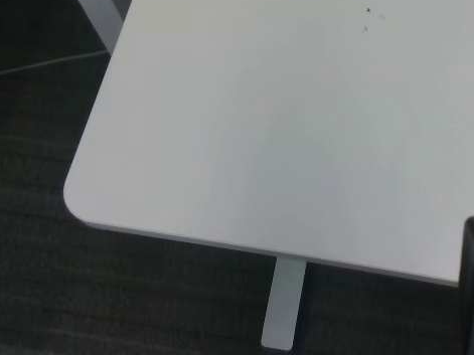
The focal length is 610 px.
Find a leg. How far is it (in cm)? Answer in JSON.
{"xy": [279, 325], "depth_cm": 140.6}
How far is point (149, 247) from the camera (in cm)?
148.9
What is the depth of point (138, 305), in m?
1.43
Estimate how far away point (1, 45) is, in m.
1.75
